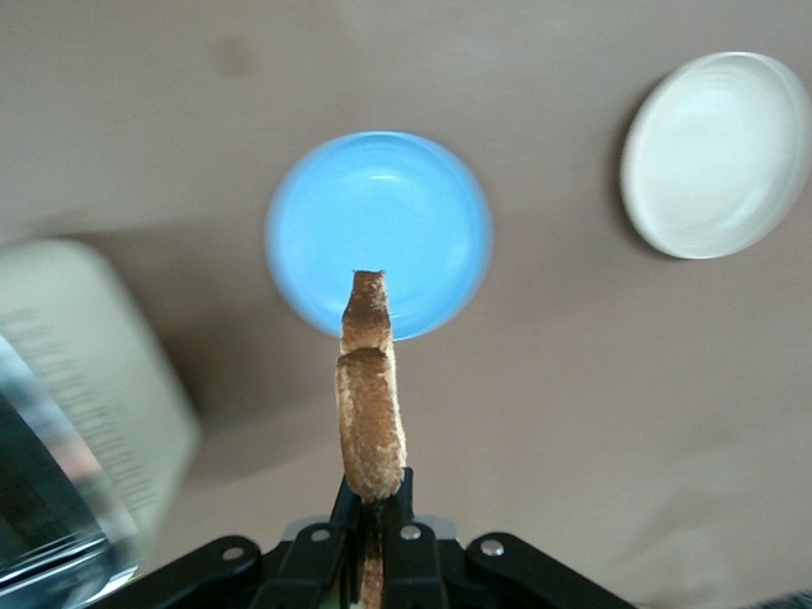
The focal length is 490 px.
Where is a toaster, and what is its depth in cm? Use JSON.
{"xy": [76, 418], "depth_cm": 32.3}
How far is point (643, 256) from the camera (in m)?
0.53
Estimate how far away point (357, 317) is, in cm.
17.3
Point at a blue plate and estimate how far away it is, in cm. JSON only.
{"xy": [377, 229], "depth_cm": 47.2}
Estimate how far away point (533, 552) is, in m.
0.11
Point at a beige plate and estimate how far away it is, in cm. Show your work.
Position in the image: (718, 152)
Edges: (715, 53), (715, 256)
Size in pixels = 256 - 53 = 203 px
Actual size ≈ 19.9 cm
Distance = focal length · actual size / size in pixels = 490 · 19.9 / 203 = 48.0 cm
